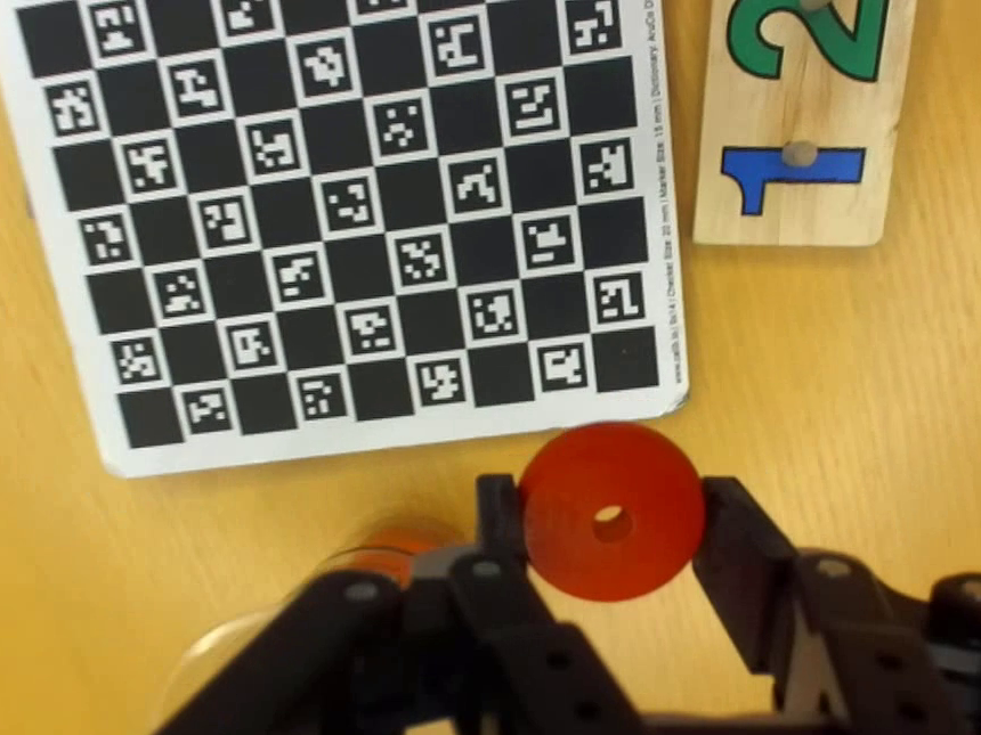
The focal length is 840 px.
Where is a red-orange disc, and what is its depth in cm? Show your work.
Pixel: (613, 480)
Endpoints: (603, 424), (625, 600)
Span in the image = sqrt((625 - 603)^2 + (600 - 424)^2) = 177 px
Real span ≈ 3.6 cm
Distance = focal length * real span / span in the image = 840 * 3.6 / 177 = 17.1 cm
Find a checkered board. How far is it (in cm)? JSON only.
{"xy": [410, 189], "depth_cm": 25.8}
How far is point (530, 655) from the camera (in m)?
0.098
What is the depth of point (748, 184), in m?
0.245
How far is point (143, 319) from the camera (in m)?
0.275
